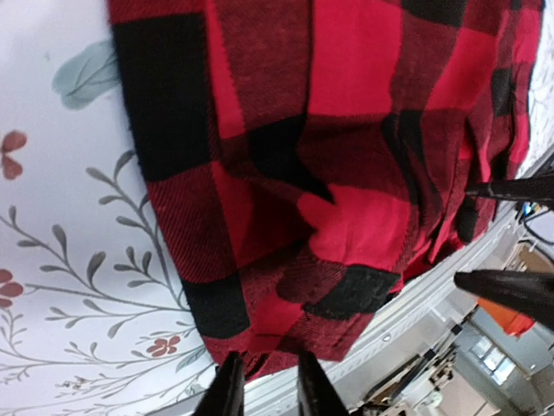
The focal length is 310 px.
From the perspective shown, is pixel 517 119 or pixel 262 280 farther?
pixel 517 119

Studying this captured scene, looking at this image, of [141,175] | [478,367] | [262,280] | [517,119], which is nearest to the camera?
[141,175]

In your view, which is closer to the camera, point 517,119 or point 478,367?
point 517,119

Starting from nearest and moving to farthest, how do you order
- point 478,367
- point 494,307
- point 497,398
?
point 494,307, point 497,398, point 478,367

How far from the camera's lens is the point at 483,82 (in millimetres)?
117

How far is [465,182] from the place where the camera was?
164 mm

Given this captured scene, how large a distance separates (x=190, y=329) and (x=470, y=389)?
11.969 feet

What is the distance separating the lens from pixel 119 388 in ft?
0.411

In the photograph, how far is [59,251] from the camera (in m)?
0.076

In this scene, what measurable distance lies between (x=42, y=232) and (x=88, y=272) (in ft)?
0.069

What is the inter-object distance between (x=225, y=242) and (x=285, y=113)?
0.044 m

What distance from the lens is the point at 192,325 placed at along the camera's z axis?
0.126m

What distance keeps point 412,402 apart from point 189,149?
1072mm

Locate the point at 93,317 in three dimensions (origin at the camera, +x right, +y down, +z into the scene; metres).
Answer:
(-0.066, 0.040, 0.095)

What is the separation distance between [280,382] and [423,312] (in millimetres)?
206

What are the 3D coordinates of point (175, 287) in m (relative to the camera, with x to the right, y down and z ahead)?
(-0.037, 0.029, 0.108)

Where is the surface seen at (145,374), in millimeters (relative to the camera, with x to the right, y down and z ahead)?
(-64, 82, 129)

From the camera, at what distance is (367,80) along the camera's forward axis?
85 millimetres

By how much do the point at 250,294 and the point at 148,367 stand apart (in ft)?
0.226

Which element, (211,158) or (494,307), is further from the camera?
(494,307)

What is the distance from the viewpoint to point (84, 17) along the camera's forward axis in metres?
0.050

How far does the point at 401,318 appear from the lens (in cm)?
28.7

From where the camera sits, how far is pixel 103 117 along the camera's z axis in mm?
65
